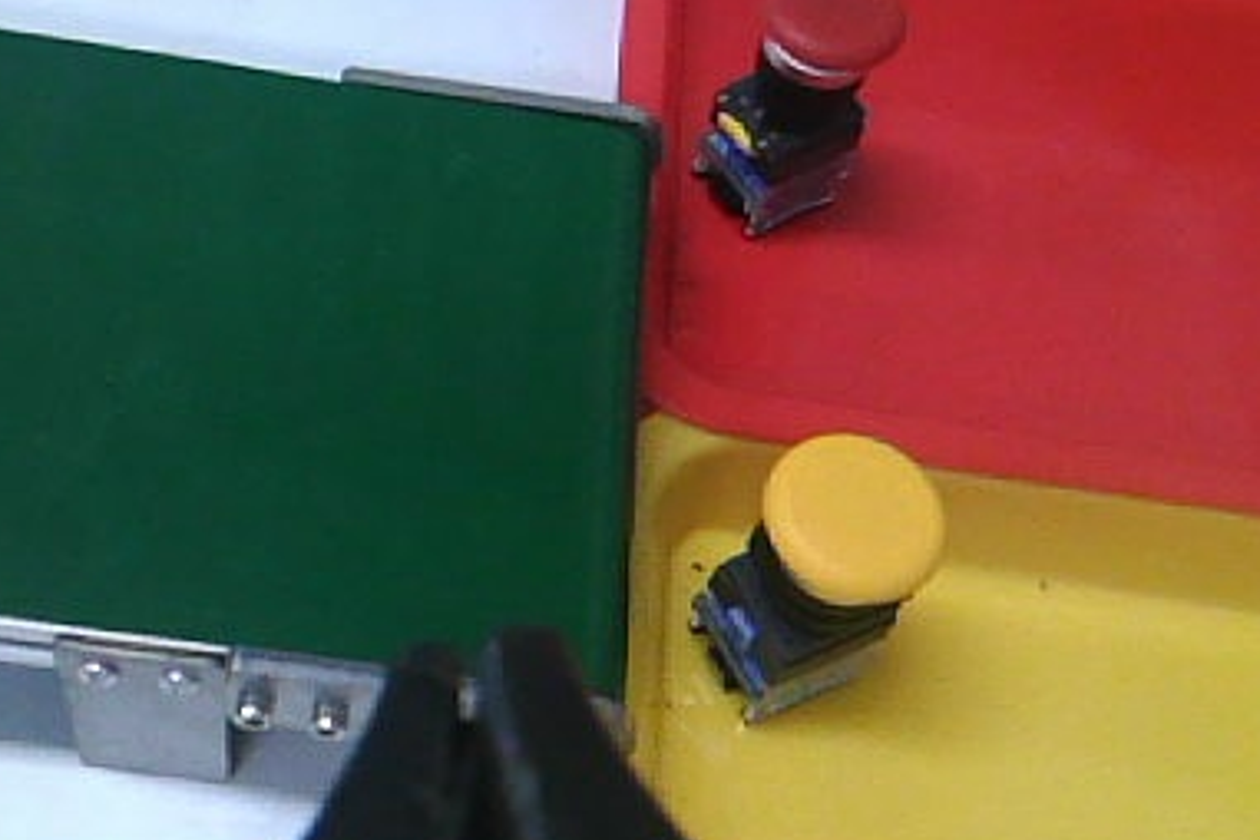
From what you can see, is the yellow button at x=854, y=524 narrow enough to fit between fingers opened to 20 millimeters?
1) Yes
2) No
2)
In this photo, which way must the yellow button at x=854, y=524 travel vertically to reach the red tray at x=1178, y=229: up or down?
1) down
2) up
2)
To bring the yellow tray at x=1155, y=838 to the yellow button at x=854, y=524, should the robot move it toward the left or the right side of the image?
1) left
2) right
1)
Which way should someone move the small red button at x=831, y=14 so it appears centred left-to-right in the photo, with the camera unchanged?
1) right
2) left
2)
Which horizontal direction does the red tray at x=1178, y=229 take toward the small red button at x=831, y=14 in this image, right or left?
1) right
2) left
2)
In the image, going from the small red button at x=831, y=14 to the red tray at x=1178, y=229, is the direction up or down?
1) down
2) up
1)
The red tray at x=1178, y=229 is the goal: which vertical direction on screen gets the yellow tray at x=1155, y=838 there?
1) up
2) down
1)
